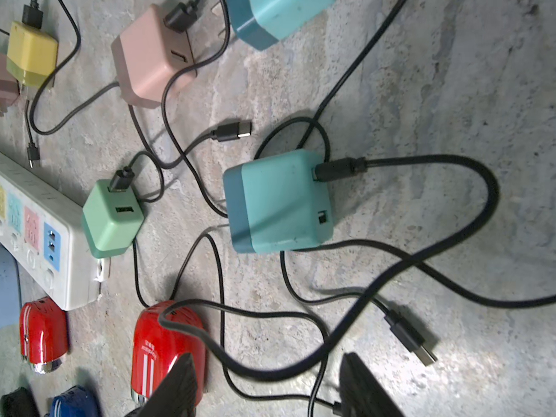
> In a coordinate system for this image where y increases upward, would the light-green charger at column 114, row 216 get a lower y value than the red shaver at column 43, row 322?
no
> Suppose someone insists the red shaver at column 43, row 322 is not closer to the camera than the pink charger at column 151, row 51. Are they wrong or right?
right
> If the rule is 'grab the teal charger at column 279, row 209 unless it is farther from the camera than the red shaver at column 43, row 322', should the teal charger at column 279, row 209 be grabbed?
yes
> To help a person at the camera spot the red shaver at column 43, row 322, should I tell them it's left or right of the pink charger at column 151, row 51?
left
> Counting pixel columns from the left edge, does the teal charger at column 279, row 209 sit in a higher-numbered column than the pink charger at column 151, row 51?
yes
> Towing the teal charger at column 279, row 209 and the light-green charger at column 114, row 216 away from the lens together, is the teal charger at column 279, row 209 the trailing one?
yes
